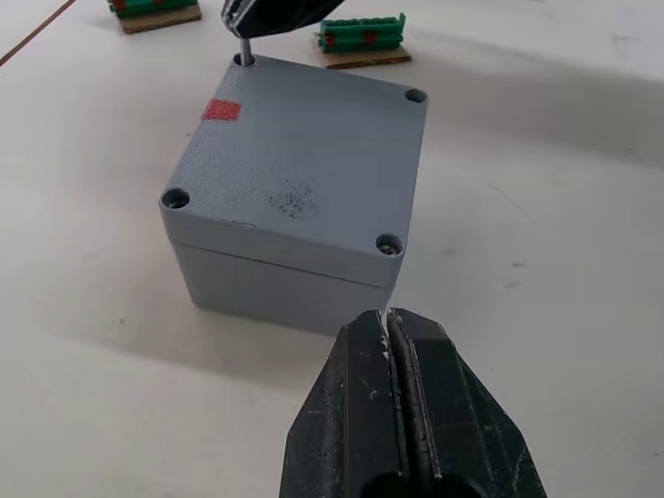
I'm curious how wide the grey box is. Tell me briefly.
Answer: roughly 2.8 inches
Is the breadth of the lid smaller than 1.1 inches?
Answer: nope
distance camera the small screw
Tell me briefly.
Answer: Roughly 6.6 inches.
